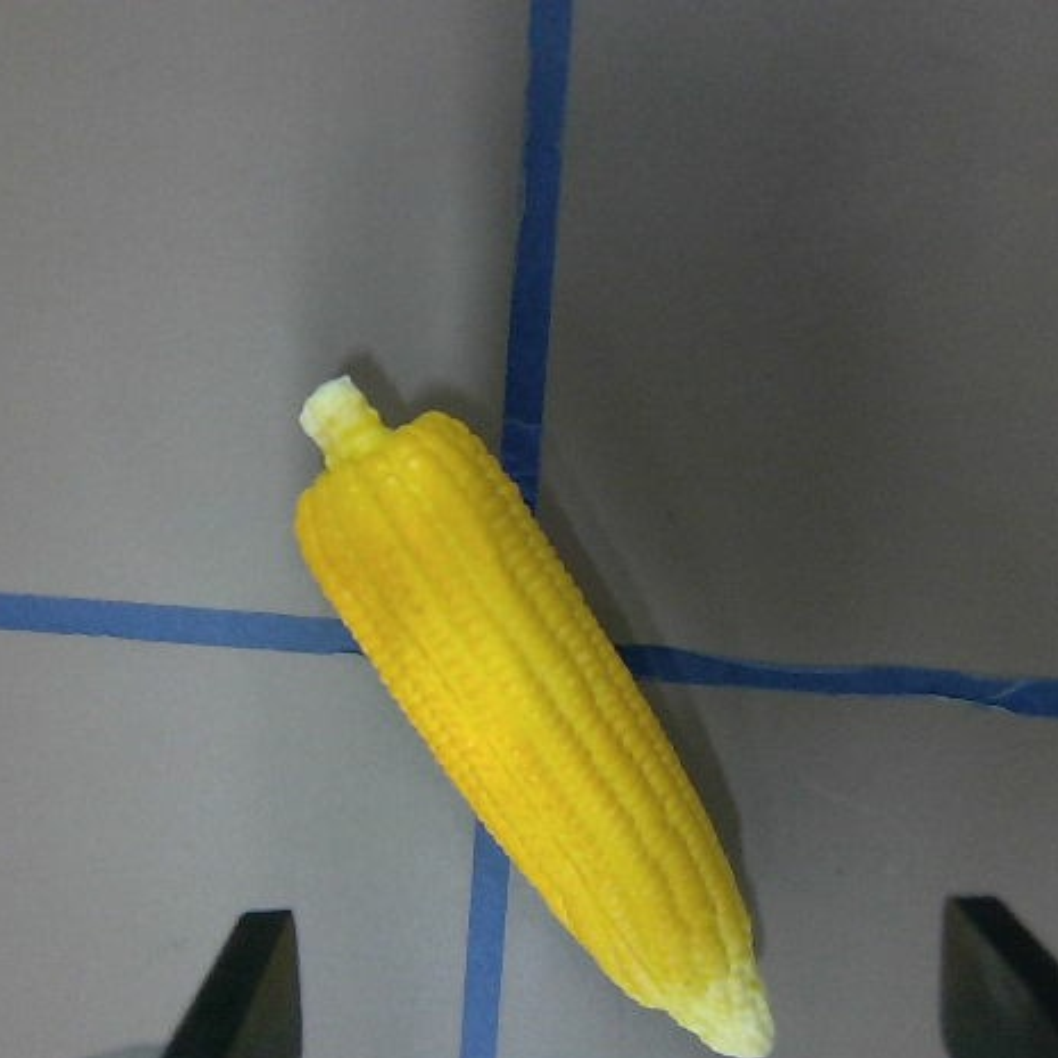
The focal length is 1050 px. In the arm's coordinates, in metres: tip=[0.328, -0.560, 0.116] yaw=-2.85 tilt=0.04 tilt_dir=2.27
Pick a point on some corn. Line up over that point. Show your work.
Corn: at (428, 556)
Spot straight below the gripper: (583, 761)
Offset right in the image ≈ -0.032 m
Offset up in the image ≈ 0.047 m
Image right, in the arm's axes = (cos(yaw), sin(yaw)) = (cos(-2.85), sin(-2.85)) = (-0.958, -0.287)
Image up, in the arm's axes = (-sin(yaw), cos(yaw)) = (0.287, -0.958)
Move = offset right × image right + offset up × image up = -0.032 × (-0.958, -0.287) + 0.047 × (0.287, -0.958) = (0.044, -0.036) m
New position = tip + move = (0.328, -0.560) + (0.044, -0.036) = (0.372, -0.596) m
Distance to move = √(0.044² + (-0.036)²) = 0.057 m
Already lined up (within 0.02 m)? 0.057 ≥ 0.02, so no
